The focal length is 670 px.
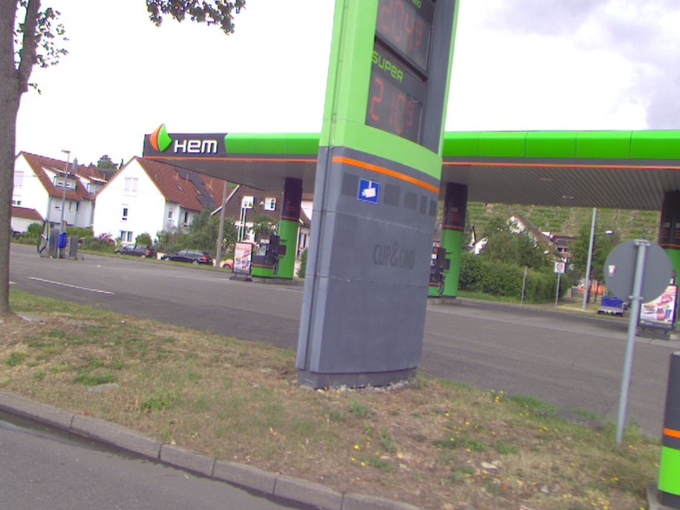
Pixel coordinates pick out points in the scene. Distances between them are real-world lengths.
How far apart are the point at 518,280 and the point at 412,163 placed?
166 feet

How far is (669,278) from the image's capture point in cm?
653

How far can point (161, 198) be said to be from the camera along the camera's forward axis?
68.0 meters

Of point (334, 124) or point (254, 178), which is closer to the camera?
point (334, 124)

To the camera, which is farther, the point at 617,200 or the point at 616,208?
the point at 616,208

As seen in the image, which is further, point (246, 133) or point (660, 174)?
point (246, 133)

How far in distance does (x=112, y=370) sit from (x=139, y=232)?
213 ft

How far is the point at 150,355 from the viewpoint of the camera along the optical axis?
23.8 feet

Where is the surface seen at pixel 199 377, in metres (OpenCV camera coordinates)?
(-1.38, 1.16, 6.47)

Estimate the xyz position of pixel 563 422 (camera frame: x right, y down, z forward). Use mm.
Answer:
(2240, 1634, 6930)

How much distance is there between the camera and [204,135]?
2655 centimetres

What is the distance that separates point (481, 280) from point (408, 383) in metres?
50.6

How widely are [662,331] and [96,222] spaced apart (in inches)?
2471

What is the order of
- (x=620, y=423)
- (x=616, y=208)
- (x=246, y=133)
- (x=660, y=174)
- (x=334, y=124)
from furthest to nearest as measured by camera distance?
(x=616, y=208) → (x=246, y=133) → (x=660, y=174) → (x=620, y=423) → (x=334, y=124)

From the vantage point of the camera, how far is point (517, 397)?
8.91m

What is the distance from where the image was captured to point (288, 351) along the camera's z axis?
9.27 metres

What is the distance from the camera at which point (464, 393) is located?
762 centimetres

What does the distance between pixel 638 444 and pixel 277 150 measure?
64.6ft

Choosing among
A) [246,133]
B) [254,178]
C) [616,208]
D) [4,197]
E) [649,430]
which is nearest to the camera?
[649,430]

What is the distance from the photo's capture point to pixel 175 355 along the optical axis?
7407 mm

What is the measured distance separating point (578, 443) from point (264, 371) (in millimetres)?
3107

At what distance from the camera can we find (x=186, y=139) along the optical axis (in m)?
27.1

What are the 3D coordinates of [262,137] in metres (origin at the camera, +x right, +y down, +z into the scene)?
(-2.92, -4.21, 25.04)
